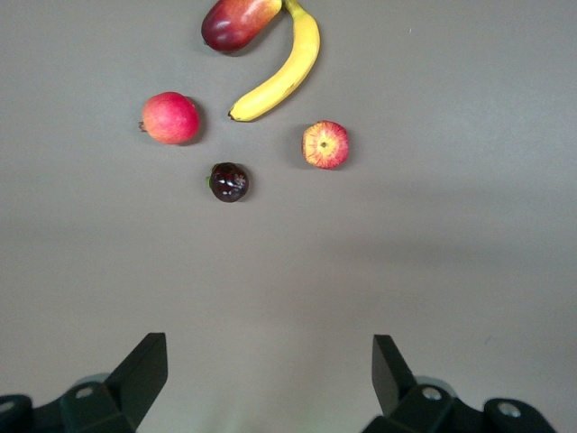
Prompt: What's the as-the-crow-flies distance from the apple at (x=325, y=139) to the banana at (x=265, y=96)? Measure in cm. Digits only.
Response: 10.9

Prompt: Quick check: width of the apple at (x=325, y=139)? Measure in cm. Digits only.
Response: 6.5

